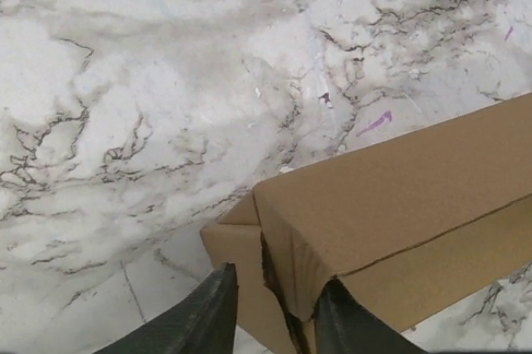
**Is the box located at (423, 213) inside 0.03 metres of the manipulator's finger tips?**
no

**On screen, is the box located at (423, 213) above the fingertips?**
yes

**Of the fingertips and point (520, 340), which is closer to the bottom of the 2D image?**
point (520, 340)

